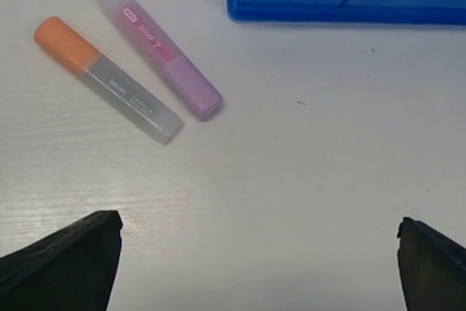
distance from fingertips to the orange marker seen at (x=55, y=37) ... 27 centimetres.
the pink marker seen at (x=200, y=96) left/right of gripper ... Left.
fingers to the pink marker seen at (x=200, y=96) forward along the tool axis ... 19 centimetres.
